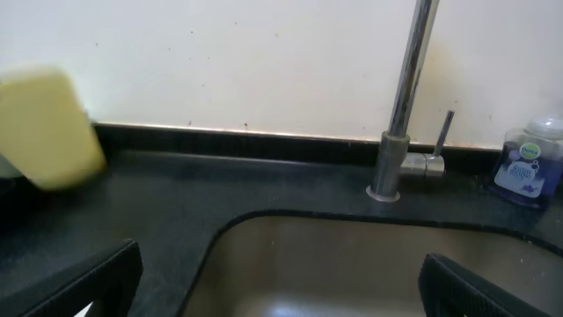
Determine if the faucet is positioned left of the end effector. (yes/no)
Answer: No
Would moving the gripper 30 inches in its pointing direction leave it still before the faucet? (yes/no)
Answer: No
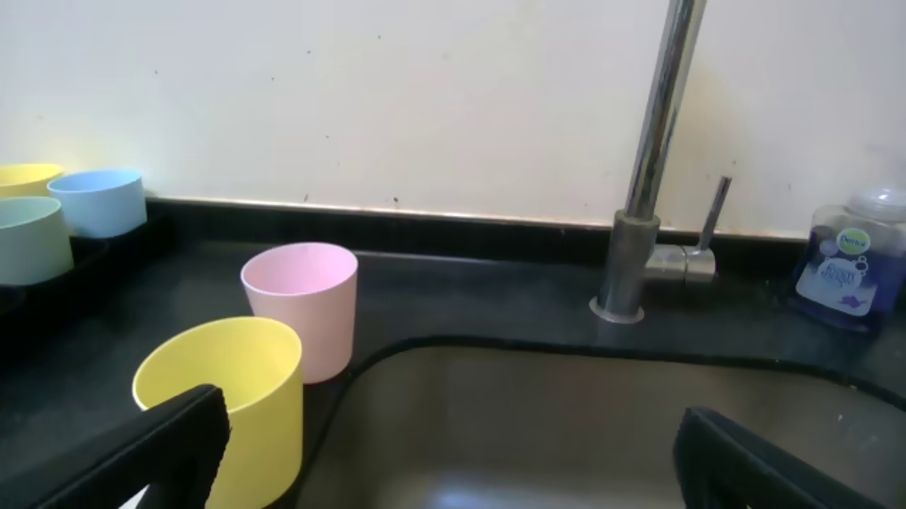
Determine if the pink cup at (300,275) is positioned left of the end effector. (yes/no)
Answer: Yes
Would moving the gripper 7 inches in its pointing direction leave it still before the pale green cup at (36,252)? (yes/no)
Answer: Yes
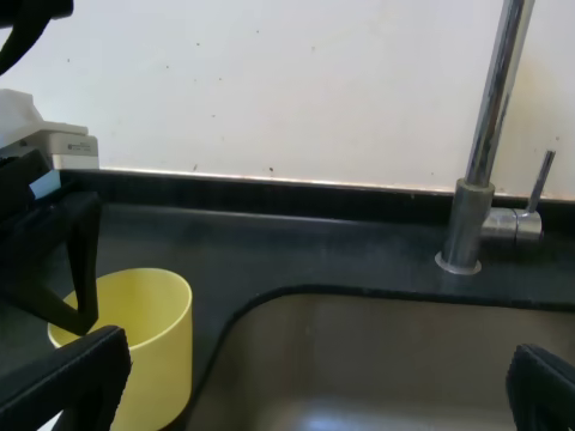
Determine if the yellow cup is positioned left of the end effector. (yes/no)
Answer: Yes
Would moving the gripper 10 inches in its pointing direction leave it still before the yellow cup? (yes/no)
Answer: No
